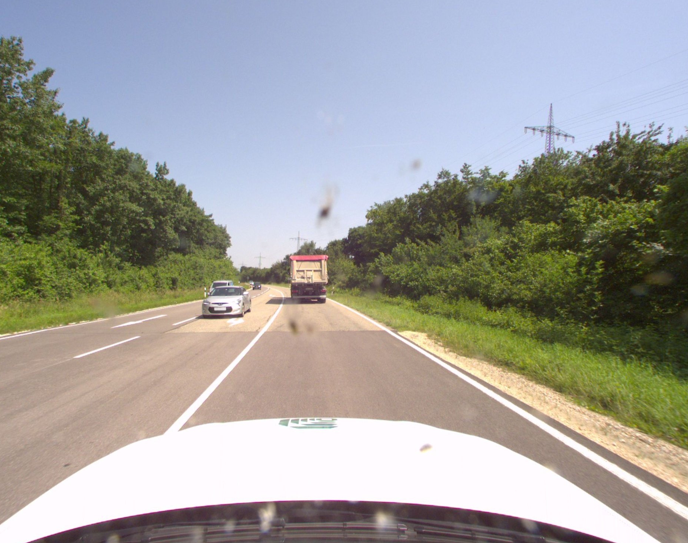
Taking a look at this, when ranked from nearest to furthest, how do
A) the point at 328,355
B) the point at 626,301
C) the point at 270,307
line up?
the point at 328,355
the point at 626,301
the point at 270,307

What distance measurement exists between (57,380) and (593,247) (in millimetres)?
14566

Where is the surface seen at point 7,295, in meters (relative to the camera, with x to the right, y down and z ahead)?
(-15.80, 1.11, 15.13)

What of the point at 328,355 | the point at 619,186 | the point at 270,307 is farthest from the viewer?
the point at 619,186

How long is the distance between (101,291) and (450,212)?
1181 inches

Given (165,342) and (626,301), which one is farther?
(626,301)

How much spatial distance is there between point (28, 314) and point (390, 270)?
81.0 feet

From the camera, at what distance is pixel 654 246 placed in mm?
10628

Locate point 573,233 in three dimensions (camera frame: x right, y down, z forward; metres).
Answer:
(10.05, -1.65, 17.42)

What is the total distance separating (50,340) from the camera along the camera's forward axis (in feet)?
30.0

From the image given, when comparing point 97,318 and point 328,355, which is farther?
point 97,318

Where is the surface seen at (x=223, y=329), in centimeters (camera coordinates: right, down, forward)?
(-398, 189, 1133)

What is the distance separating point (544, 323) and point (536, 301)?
138 inches

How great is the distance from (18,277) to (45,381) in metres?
16.3

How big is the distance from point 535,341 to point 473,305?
6634 mm

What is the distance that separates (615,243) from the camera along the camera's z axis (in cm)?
1192

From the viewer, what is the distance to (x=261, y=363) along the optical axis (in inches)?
261

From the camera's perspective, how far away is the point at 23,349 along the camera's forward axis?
25.4 feet

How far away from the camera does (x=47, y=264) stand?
17979 millimetres

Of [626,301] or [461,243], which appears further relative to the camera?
[461,243]

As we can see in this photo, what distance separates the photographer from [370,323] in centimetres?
1337

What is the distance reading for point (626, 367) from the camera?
5.95m

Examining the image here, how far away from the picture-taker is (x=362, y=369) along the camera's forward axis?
6.31m
